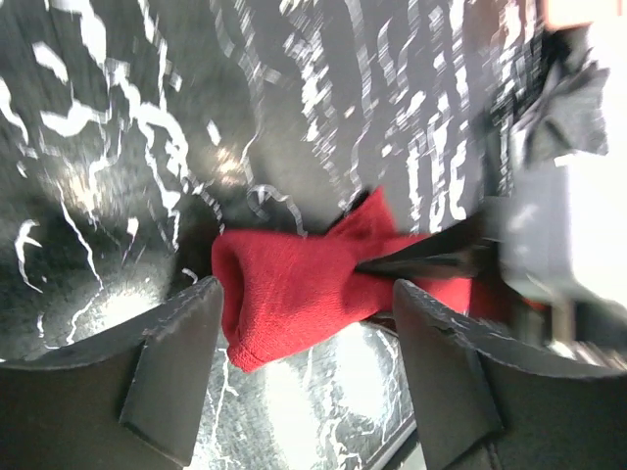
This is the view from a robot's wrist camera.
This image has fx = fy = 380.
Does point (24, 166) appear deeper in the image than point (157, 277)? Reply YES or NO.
NO

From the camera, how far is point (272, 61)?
0.207 m

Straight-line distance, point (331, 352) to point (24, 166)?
0.210 m

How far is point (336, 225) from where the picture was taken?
0.259 m

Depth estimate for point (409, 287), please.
0.135 m

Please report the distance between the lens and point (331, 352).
0.275 m

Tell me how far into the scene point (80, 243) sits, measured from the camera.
0.156 m

